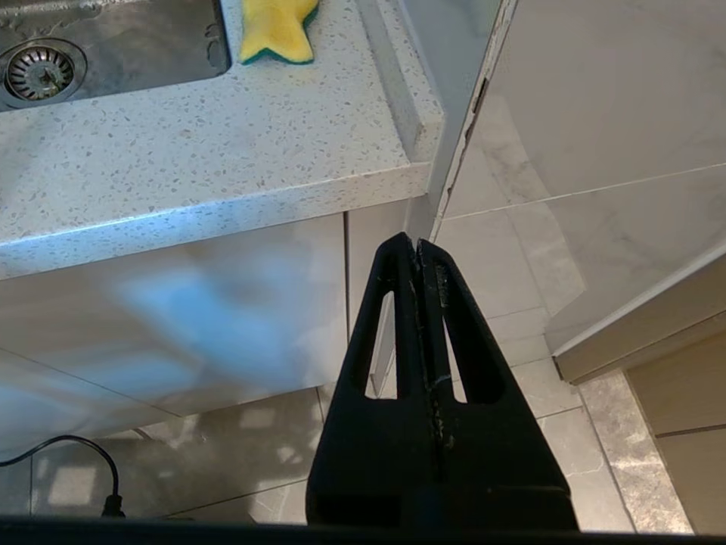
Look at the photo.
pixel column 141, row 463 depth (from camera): 956 millimeters
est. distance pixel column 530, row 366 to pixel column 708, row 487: 412 millimeters
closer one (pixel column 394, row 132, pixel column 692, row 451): pixel column 394, row 132
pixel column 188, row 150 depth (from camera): 299 millimeters
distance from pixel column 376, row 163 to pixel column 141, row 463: 915 millimeters
